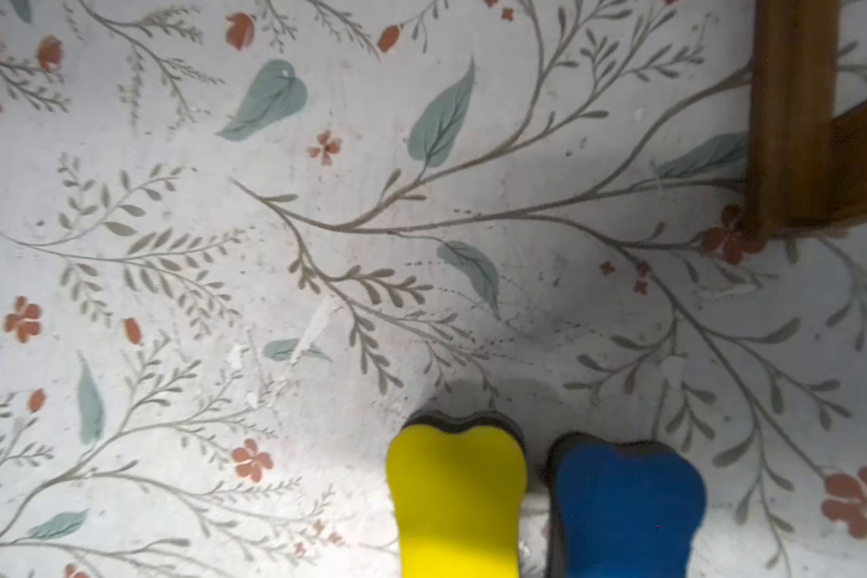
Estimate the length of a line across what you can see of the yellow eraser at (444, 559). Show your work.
Physical span ≈ 3.3 cm
Edge pixels: (400, 559), (517, 559)
Apparent span = 517 - 400 = 117 px
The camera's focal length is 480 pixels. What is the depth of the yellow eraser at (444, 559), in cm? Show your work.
Depth = focal length * physical span / apparent span = 480 * 3.3 / 117 = 13.5 cm
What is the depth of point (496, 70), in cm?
15.0
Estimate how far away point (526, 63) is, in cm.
14.8
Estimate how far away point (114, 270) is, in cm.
17.7
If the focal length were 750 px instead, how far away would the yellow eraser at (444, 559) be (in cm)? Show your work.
Depth = focal length * physical span / apparent span = 750 * 3.3 / 117 = 21.2 cm
